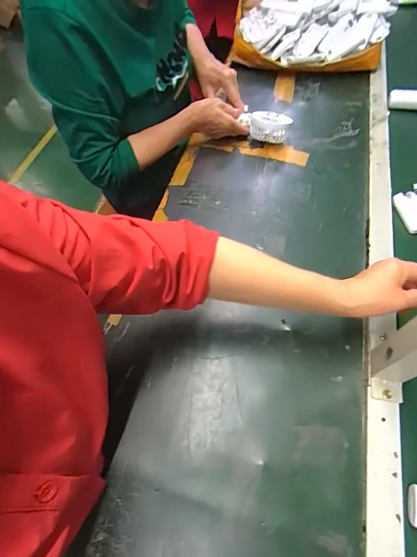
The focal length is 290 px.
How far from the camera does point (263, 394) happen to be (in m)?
0.39

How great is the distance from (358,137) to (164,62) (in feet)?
1.45

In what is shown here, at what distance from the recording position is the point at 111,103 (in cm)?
57.4

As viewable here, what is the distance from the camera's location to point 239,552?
286 mm

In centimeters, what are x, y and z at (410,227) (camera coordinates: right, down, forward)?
(36.7, -8.5, 53.8)

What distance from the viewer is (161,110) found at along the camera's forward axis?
632 millimetres

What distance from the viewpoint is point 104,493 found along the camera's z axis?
1.063ft

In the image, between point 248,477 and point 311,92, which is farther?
point 311,92

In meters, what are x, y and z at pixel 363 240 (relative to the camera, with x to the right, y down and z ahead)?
(0.277, -0.062, 0.528)

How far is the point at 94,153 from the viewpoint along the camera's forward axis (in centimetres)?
58.9

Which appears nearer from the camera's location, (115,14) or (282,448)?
(282,448)

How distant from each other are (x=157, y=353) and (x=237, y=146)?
513mm

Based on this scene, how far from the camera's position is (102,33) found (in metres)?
0.53

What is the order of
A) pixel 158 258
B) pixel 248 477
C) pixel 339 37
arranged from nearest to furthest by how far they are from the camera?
pixel 158 258 → pixel 248 477 → pixel 339 37

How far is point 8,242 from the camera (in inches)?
7.04

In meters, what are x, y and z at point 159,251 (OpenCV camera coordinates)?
(-0.046, -0.022, 0.286)

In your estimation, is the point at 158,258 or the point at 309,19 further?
the point at 309,19

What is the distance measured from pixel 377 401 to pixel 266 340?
6.62 inches

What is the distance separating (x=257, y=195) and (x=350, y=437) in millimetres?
456

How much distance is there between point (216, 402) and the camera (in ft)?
1.25

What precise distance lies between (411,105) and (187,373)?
2.674 ft

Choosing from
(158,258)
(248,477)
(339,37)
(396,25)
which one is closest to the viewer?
(158,258)

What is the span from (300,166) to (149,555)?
27.75 inches
